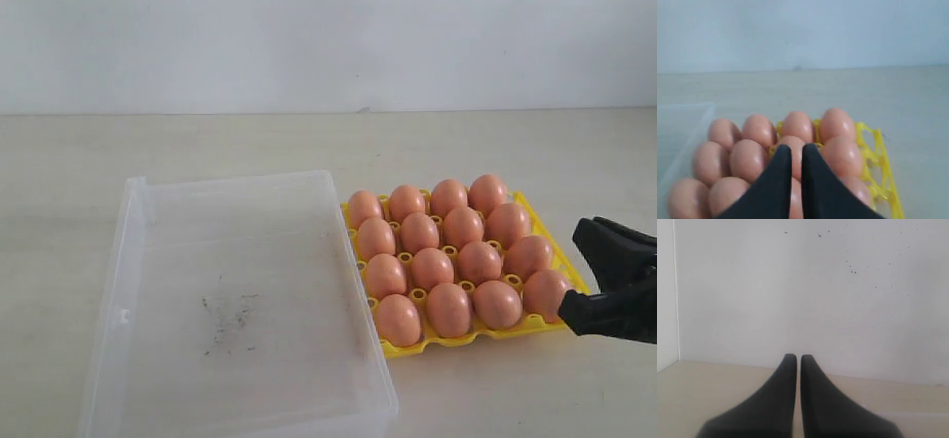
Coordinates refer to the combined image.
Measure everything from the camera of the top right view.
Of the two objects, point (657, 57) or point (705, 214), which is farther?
point (657, 57)

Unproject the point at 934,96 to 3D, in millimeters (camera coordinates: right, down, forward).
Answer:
(217, -22, 448)

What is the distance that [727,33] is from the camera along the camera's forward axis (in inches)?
23.06

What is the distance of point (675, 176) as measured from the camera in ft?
0.98

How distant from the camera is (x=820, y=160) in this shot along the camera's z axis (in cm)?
10.2

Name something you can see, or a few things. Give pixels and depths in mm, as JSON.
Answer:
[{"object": "eggs", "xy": [751, 160], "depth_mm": 287}]

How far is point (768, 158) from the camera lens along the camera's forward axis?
308 mm

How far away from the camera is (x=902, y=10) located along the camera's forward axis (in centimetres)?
46.6

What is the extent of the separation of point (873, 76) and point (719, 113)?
311mm

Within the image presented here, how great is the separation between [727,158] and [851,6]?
34.7 cm

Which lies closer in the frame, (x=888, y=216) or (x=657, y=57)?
(x=888, y=216)

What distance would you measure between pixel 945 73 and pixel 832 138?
32.9 cm

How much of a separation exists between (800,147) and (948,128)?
0.732 ft

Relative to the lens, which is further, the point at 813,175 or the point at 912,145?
the point at 912,145

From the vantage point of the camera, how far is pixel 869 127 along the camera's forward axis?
40.5cm

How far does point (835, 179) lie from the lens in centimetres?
8.8

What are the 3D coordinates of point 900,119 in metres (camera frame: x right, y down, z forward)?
(0.148, 0.015, 0.411)

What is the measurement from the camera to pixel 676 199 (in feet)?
0.84
